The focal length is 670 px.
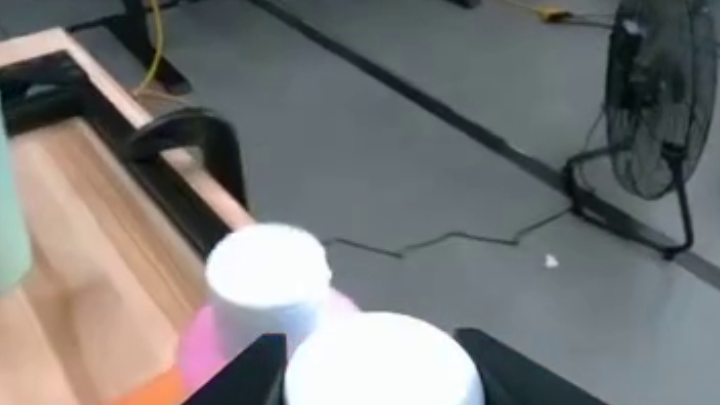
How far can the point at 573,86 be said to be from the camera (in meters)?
2.383

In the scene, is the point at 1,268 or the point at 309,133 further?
the point at 309,133

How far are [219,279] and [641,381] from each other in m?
1.435

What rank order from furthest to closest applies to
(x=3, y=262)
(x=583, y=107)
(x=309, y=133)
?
(x=583, y=107) > (x=309, y=133) > (x=3, y=262)

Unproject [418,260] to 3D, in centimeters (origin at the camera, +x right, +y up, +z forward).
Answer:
(14.3, -14.7, 165.8)

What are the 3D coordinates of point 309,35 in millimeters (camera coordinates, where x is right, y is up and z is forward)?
(-206, 669, 2709)

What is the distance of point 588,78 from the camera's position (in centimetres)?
243.9

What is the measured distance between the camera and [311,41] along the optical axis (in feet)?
8.716

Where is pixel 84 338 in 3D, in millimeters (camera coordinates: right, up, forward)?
(-145, -71, 335)

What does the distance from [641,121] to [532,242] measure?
0.391m

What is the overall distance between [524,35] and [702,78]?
1.296 metres

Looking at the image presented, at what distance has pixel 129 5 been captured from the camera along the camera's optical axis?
2430 mm

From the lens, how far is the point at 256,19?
2.838 m

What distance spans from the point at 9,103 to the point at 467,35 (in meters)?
2.396

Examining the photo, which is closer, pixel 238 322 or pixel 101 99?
pixel 238 322

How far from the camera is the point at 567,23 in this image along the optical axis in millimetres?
2833

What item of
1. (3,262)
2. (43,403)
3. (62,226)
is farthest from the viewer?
(62,226)

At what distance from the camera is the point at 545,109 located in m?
2.263

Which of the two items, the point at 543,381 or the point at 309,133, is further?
the point at 309,133

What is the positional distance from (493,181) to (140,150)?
1588 millimetres

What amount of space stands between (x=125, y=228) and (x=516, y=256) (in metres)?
1.385

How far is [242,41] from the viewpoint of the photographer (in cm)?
265.4

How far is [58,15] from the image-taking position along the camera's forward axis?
110.74 inches
